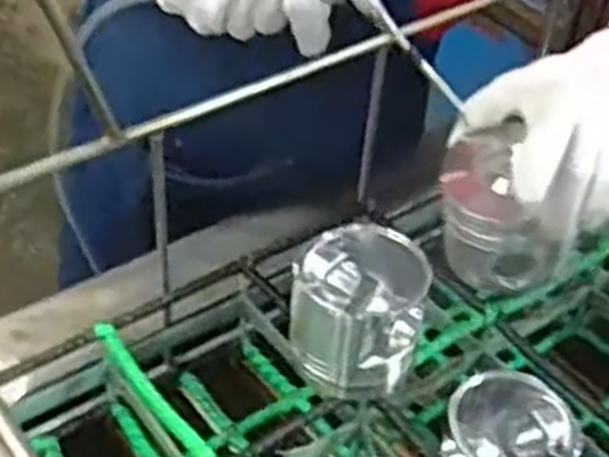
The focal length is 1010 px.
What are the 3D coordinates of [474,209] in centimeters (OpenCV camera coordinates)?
(12.2, -1.3, 73.5)

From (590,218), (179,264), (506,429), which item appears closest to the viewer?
(590,218)

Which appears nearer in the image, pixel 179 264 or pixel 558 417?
pixel 558 417

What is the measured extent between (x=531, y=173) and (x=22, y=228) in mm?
1424

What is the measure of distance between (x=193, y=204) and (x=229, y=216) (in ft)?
0.12

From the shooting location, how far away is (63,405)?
814 mm

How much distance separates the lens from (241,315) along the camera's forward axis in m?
0.87

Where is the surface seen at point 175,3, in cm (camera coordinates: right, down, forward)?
(-9.3, -16.0, 72.2)

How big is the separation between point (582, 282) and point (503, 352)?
9.5 cm

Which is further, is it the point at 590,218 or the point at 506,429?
the point at 506,429

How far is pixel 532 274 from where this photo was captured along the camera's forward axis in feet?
2.47

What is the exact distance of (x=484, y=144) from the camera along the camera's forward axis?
74.6cm

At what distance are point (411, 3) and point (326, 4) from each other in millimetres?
118

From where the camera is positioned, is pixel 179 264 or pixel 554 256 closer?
pixel 554 256

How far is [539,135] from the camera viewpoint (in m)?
0.67

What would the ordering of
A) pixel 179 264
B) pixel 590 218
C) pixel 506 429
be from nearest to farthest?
1. pixel 590 218
2. pixel 506 429
3. pixel 179 264

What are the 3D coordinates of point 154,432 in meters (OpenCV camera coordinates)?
(-0.121, 0.163, 0.796)

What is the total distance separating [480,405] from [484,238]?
0.13 metres

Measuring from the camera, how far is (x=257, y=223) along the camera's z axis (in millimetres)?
929

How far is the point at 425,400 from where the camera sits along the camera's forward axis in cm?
82.2

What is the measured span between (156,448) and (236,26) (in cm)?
33.7

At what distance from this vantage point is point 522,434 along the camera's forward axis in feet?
2.51

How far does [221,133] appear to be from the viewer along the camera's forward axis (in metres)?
0.91
